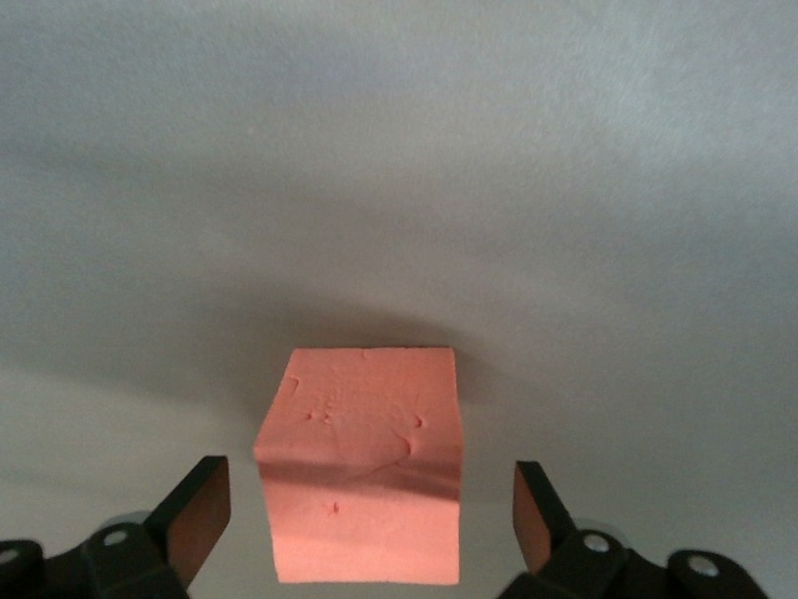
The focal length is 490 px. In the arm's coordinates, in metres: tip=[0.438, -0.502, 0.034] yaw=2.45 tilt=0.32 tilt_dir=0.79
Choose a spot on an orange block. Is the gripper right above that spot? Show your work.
Orange block: at (362, 468)
Going straight down, the gripper lands at: (372, 487)
Error right in the picture ≈ 0.000 m
Error up in the picture ≈ 0.028 m
Picture right, in the arm's axes = (cos(yaw), sin(yaw)) = (cos(2.45), sin(2.45)) = (-0.770, 0.638)
Picture up, in the arm's axes = (-sin(yaw), cos(yaw)) = (-0.638, -0.770)
Move = error right · picture right + error up · picture up = 0.000 · (-0.770, 0.638) + 0.028 · (-0.638, -0.770) = (-0.018, -0.022) m
New position = tip + move = (0.438, -0.502) + (-0.018, -0.022) = (0.420, -0.524) m
Distance to move = √((-0.018)² + (-0.022)²) = 0.028 m
Lined up (within 0.02 m)? 0.028 ≥ 0.02, so no
